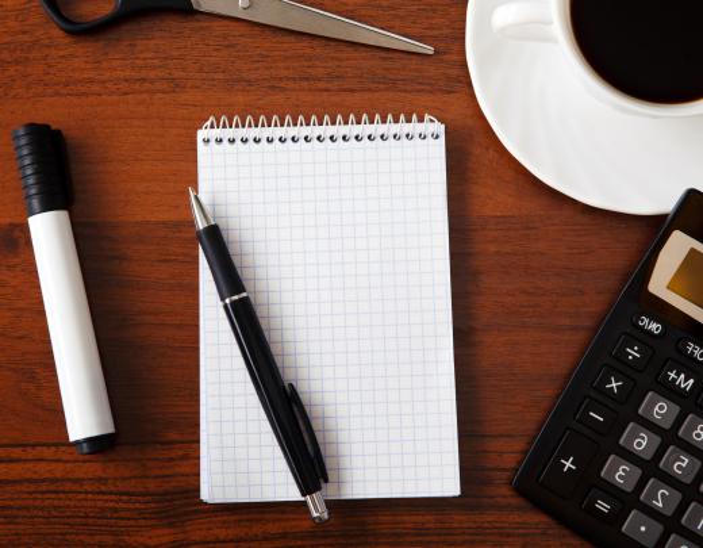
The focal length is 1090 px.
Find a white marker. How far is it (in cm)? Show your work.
Location: (64, 287)
Opposite edges: (31, 125), (93, 452)
Apparent size = sqrt((93 - 31)**2 + (452 - 125)**2) = 333 px
Physical size ~ 13.1 cm
Depth = focal length * physical size / apparent size = 1090 * 13.1 / 333 = 42.9 cm
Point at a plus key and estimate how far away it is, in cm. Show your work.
Location: (568, 463)
Opposite edges: (552, 490), (584, 436)
Apparent size = sqrt((584 - 552)**2 + (490 - 436)**2) = 63 px
Physical size ~ 2.4 cm
Depth = focal length * physical size / apparent size = 1090 * 2.4 / 63 = 41.5 cm
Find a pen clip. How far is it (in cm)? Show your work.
Location: (308, 433)
Opposite edges: (289, 384), (326, 482)
Apparent size = sqrt((326 - 289)**2 + (482 - 384)**2) = 105 px
Physical size ~ 4.1 cm
Depth = focal length * physical size / apparent size = 1090 * 4.1 / 105 = 42.6 cm
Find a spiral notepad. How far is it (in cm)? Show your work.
Location: (333, 303)
Opposite edges: (322, 119), (344, 495)
Apparent size = sqrt((344 - 322)**2 + (495 - 119)**2) = 377 px
Physical size ~ 15.1 cm
Depth = focal length * physical size / apparent size = 1090 * 15.1 / 377 = 43.7 cm
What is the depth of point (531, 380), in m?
0.435
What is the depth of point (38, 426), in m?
0.436
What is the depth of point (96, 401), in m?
0.427
